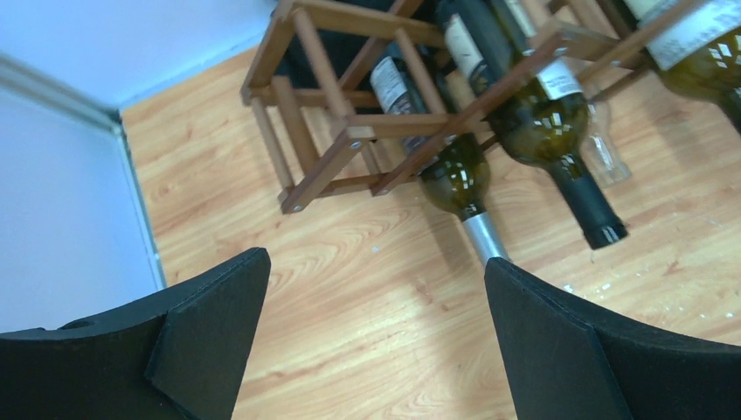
<question>Would the dark bottle at (695,48) remain out ahead of the end effector after it moves 10 inches forward?</question>
<answer>Nope</answer>
<question>Test item: indicate whether the dark bottle at (695,48) is located left or right of the gripper.</question>
<answer>For the dark bottle at (695,48), it's right.</answer>
<question>Does the wine bottle at (538,122) appear on the left or right relative to the tool tip?</question>
<answer>Right!</answer>
<question>left or right of the gripper, the rack at (333,98)?</question>
<answer>I'd say left.</answer>
